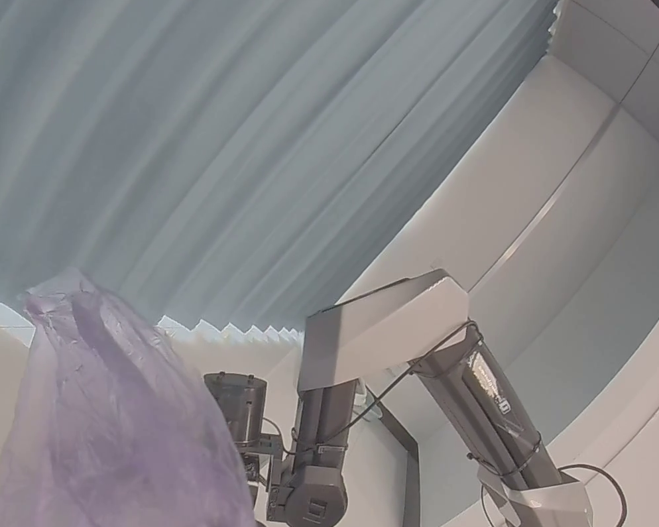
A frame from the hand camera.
[INFO] point (226,241) distance from lens: 3.5ft.
[INFO] distance from camera to point (425,172): 6.5ft.
[INFO] straight-line distance point (226,241) to point (504,463): 3.1ft.
[INFO] depth reading for point (429,56): 4.1ft.
[INFO] sensor-to-point (174,300) distance: 3.4ft.
[INFO] point (416,89) depth estimate: 4.3ft.
[INFO] shallower of point (228,336) and point (504,463): Point (504,463).
